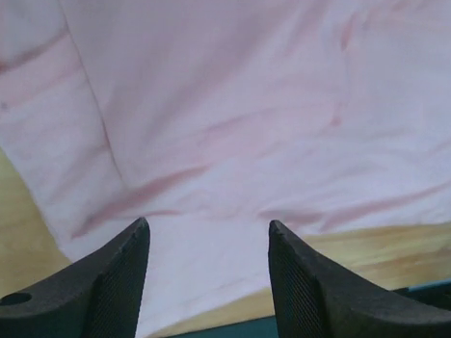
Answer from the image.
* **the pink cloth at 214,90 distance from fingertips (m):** 0.14
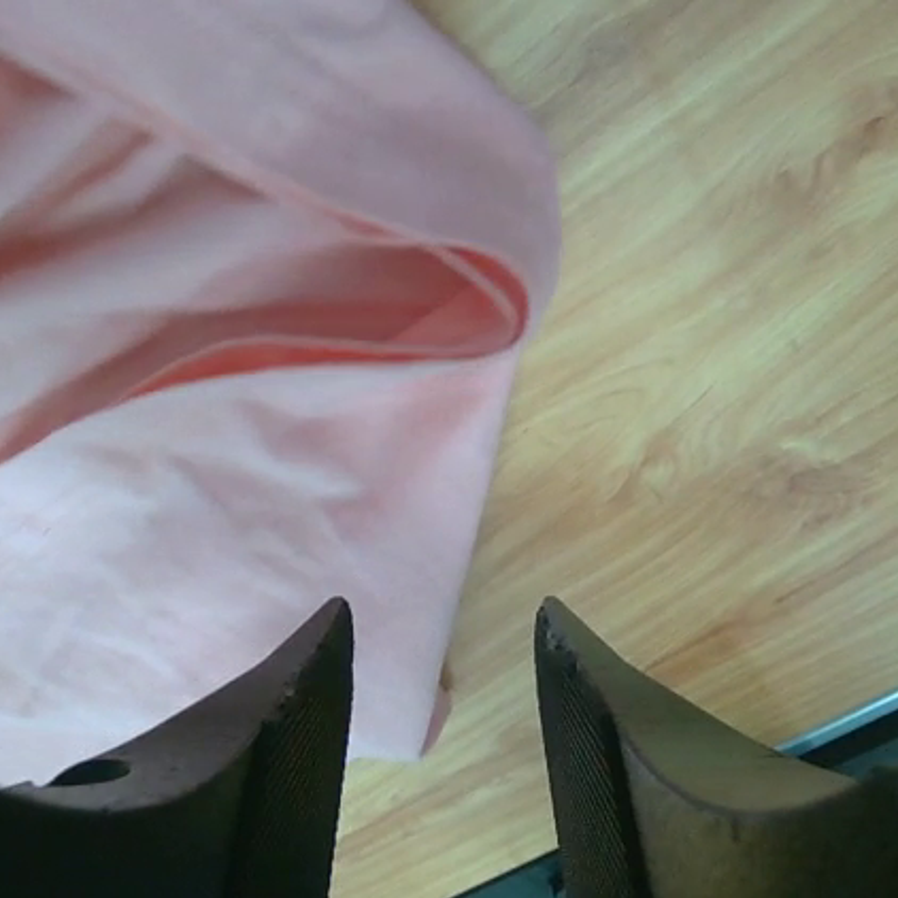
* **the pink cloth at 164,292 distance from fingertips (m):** 0.12
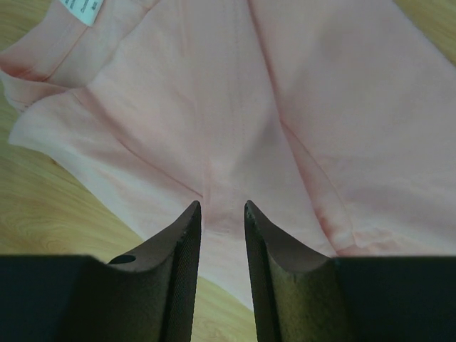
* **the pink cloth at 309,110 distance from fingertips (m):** 0.08
